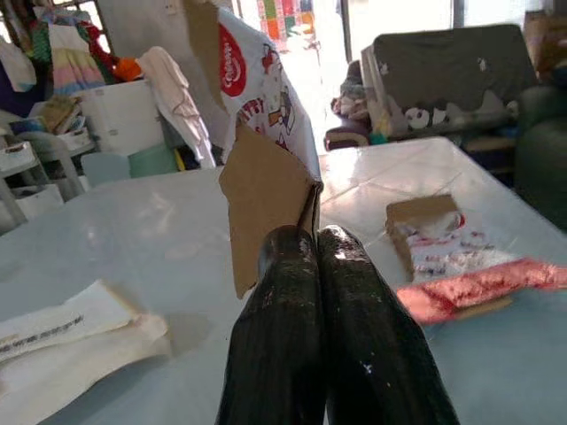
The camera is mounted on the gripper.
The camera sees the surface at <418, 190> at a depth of 0.484 m.
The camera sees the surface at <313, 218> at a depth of 0.106 m.
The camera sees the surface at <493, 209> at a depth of 0.399 m.
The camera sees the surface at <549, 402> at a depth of 0.187 m.
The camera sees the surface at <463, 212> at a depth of 0.404 m.
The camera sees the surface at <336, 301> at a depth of 0.067 m.
